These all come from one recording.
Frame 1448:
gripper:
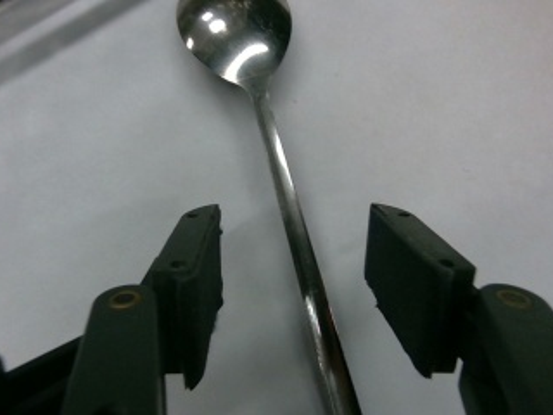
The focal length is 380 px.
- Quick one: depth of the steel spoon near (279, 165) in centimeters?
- roughly 12.4 cm
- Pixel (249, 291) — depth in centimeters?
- roughly 12.0 cm
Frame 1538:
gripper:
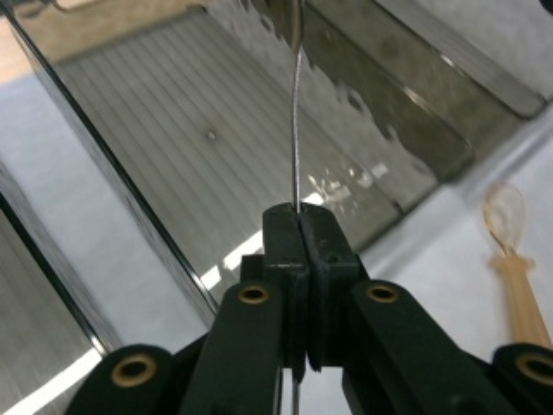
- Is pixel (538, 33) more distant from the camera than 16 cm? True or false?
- true
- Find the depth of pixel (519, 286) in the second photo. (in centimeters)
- roughly 23.7 cm
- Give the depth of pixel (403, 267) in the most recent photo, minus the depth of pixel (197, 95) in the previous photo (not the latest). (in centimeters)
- 11.6 cm
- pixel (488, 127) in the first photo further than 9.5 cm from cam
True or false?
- true
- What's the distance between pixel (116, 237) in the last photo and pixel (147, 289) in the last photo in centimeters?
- roughly 3.8 cm
